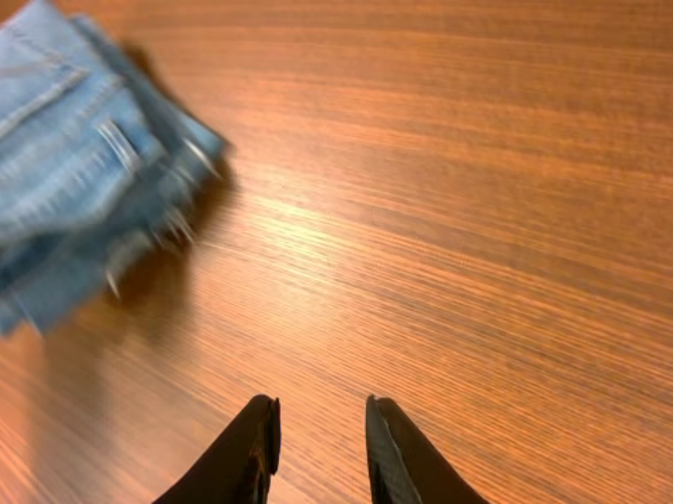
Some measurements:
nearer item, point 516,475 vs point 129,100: point 516,475
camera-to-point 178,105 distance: 385 mm
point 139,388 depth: 344 mm
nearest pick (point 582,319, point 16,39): point 582,319
